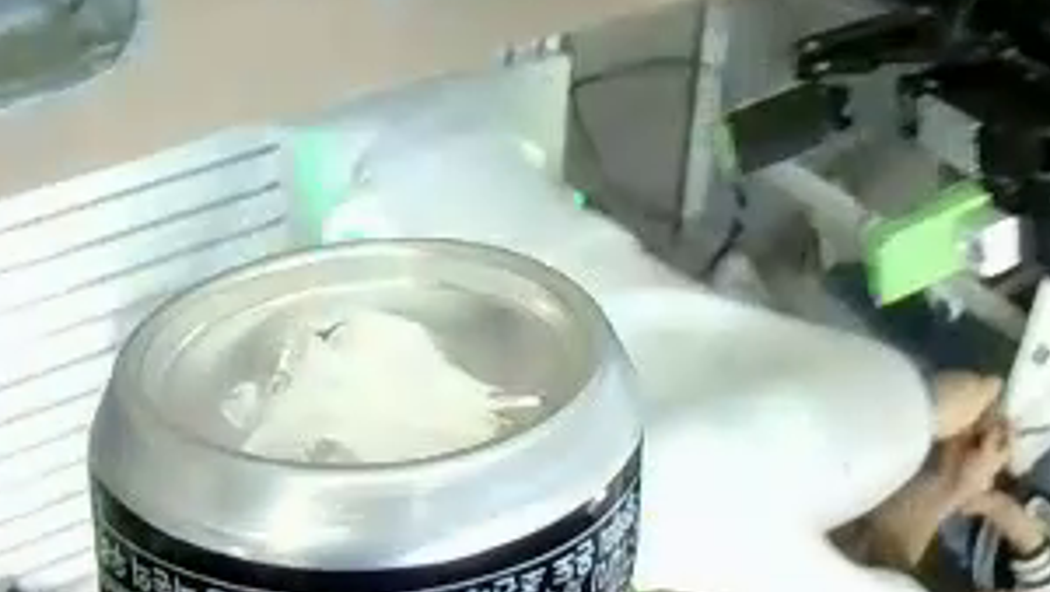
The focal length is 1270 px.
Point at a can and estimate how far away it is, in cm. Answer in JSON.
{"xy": [365, 551], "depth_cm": 9.5}
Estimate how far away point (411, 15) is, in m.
0.673
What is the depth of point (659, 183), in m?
2.371
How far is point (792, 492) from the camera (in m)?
0.627
